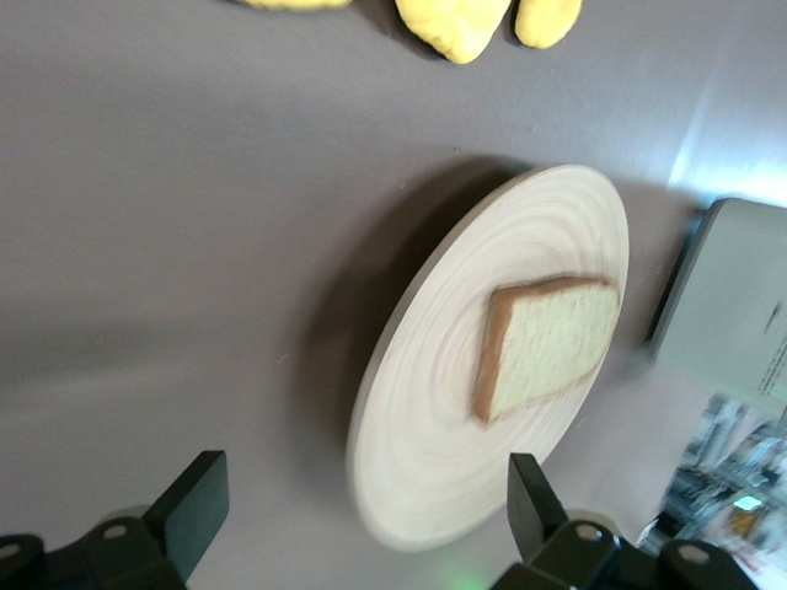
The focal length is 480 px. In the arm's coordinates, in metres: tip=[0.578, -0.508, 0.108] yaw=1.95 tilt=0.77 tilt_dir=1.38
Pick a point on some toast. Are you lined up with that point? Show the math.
Toast: pixel (547, 346)
Going straight down, the gripper lands at: (239, 350)
Offset right in the picture ≈ 0.222 m
Offset up in the picture ≈ -0.075 m
Picture right, in the arm's axes = (cos(yaw), sin(yaw)) = (cos(1.95), sin(1.95)) = (-0.370, 0.929)
Picture up, in the arm's axes = (-sin(yaw), cos(yaw)) = (-0.929, -0.370)
Move = offset right × picture right + offset up × picture up = 0.222 × (-0.370, 0.929) + (-0.075) × (-0.929, -0.370) = (-0.012, 0.234) m
Target = tip + move = (0.578, -0.508) + (-0.012, 0.234) = (0.566, -0.274) m
Length of the move = √((-0.012)² + 0.234²) = 0.234 m
Lined up (within 0.02 m)? 0.234 ≥ 0.02, so no
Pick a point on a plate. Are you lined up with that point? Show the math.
Plate: pixel (431, 456)
Going straight down, the gripper lands at: (239, 350)
Offset right in the picture ≈ 0.115 m
Offset up in the picture ≈ -0.134 m
Picture right, in the arm's axes = (cos(yaw), sin(yaw)) = (cos(1.95), sin(1.95)) = (-0.370, 0.929)
Picture up, in the arm's axes = (-sin(yaw), cos(yaw)) = (-0.929, -0.370)
Move = offset right × picture right + offset up × picture up = 0.115 × (-0.370, 0.929) + (-0.134) × (-0.929, -0.370) = (0.082, 0.156) m
Target = tip + move = (0.578, -0.508) + (0.082, 0.156) = (0.660, -0.352) m
Length of the move = √(0.082² + 0.156²) = 0.176 m
Lined up (within 0.02 m)? 0.176 ≥ 0.02, so no
